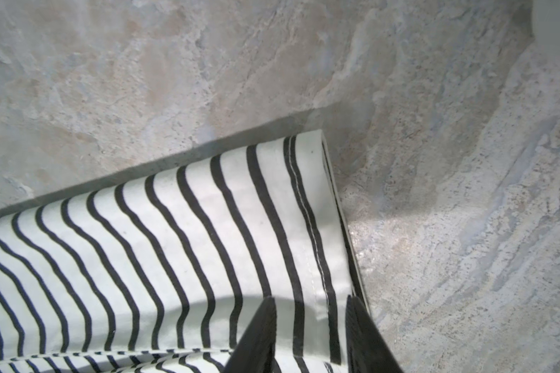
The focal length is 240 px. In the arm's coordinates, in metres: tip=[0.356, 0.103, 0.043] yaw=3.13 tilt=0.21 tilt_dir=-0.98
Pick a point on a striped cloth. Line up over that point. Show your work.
Striped cloth: at (114, 286)
Spot straight below the gripper: (312, 263)
Error right in the picture ≈ -0.121 m
Error up in the picture ≈ -0.026 m
Picture right, in the arm's axes = (cos(yaw), sin(yaw)) = (cos(3.13), sin(3.13)) = (-1.000, 0.012)
Picture up, in the arm's axes = (-sin(yaw), cos(yaw)) = (-0.012, -1.000)
Move = error right * picture right + error up * picture up = -0.121 * (-1.000, 0.012) + (-0.026) * (-0.012, -1.000) = (0.121, 0.025) m
Goal = tip + move = (0.356, 0.103) + (0.121, 0.025) = (0.477, 0.128) m
Distance to move = sqrt(0.121^2 + 0.025^2) = 0.124 m
Lined up already (within 0.02 m)? 0.124 >= 0.02, so no
